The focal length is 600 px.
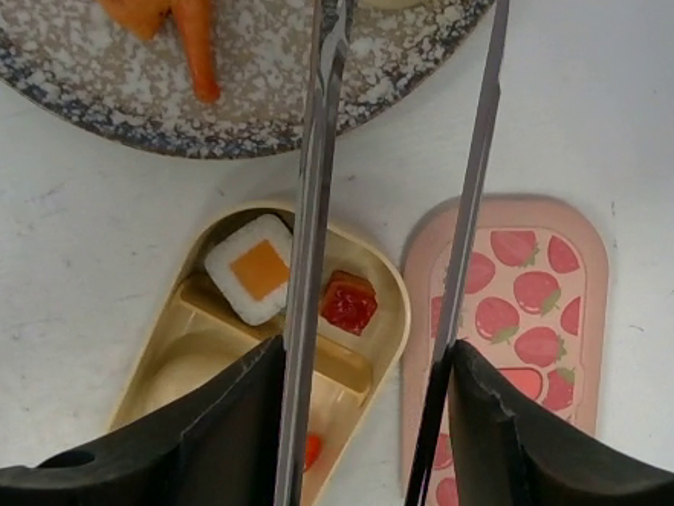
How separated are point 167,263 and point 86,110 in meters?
0.077

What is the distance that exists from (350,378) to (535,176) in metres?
0.132

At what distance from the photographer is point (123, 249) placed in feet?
0.982

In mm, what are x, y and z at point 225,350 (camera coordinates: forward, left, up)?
(290, 53, -47)

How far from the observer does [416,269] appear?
0.291m

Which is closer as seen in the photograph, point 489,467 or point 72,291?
point 489,467

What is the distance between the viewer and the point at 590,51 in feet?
0.909

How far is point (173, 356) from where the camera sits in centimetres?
29.0

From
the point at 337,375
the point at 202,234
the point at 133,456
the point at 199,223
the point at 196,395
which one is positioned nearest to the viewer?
the point at 133,456

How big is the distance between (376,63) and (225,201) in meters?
0.095

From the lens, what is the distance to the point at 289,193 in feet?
0.956

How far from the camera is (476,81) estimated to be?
0.280 meters

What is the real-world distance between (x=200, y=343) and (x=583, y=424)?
201mm

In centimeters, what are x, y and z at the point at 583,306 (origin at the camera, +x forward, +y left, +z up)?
(29.0, -12.3, -2.7)

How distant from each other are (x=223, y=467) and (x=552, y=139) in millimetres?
244

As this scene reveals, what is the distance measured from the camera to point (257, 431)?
0.114 metres

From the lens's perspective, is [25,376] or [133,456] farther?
[25,376]

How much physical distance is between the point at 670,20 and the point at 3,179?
32.2 centimetres

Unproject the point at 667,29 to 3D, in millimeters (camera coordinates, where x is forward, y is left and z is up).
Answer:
(275, -156, 106)

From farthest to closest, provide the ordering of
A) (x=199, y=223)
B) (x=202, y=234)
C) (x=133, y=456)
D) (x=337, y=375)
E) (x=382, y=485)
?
1. (x=382, y=485)
2. (x=199, y=223)
3. (x=337, y=375)
4. (x=202, y=234)
5. (x=133, y=456)

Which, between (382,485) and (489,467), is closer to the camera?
(489,467)

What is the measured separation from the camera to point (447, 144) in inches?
11.27

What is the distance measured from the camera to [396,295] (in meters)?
0.268
